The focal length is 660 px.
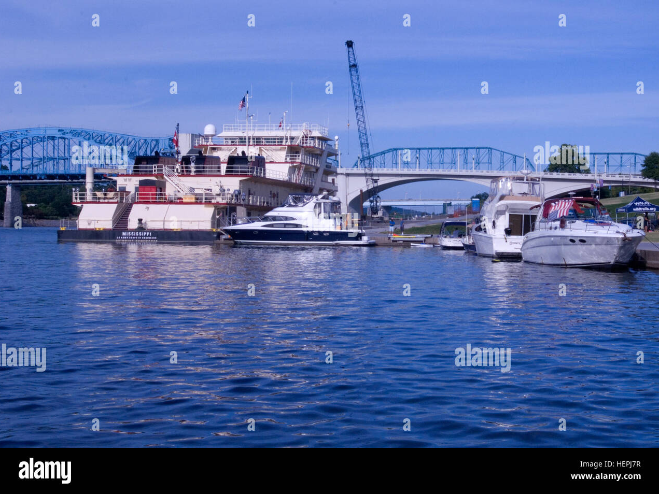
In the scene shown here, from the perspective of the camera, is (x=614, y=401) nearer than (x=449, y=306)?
Yes

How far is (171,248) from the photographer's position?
4544 centimetres

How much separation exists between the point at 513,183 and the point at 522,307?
80.5ft

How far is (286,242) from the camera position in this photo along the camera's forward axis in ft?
159

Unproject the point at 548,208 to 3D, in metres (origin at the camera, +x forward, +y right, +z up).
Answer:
(34.25, 11.29, 2.01)

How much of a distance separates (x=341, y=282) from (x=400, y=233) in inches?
1666

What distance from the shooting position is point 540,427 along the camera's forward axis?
8241mm

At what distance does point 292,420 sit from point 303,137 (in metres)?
56.0

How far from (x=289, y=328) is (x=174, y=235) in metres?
37.7

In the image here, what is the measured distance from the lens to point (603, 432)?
26.6 feet

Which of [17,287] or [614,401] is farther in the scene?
[17,287]

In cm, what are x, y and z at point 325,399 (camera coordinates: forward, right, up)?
(936, -6, -215)

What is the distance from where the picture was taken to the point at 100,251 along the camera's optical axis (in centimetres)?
4276

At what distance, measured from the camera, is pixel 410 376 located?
10.6 metres

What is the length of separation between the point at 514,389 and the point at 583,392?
100 centimetres

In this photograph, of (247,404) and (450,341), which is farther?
(450,341)

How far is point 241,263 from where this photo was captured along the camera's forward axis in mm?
33064

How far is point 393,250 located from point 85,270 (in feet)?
81.8

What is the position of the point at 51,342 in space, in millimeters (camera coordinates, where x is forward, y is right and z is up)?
(13096, -5492, -1881)

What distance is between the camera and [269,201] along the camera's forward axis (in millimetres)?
59252

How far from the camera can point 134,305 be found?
1817 cm
